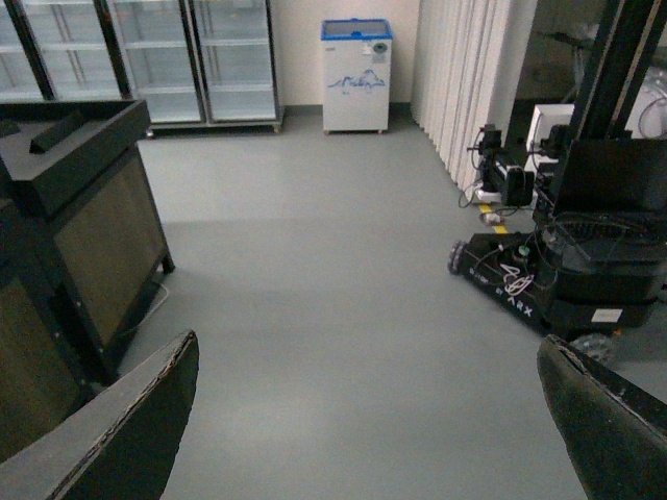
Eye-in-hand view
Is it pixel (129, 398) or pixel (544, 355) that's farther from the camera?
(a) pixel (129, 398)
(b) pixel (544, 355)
(b)
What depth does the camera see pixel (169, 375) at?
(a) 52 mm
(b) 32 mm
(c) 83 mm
(c)
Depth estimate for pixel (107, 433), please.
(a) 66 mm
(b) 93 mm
(a)
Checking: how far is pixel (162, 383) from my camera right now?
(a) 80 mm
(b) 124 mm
(a)
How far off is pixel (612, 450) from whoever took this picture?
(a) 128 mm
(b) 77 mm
(b)
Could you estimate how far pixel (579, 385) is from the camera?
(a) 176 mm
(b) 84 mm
(b)
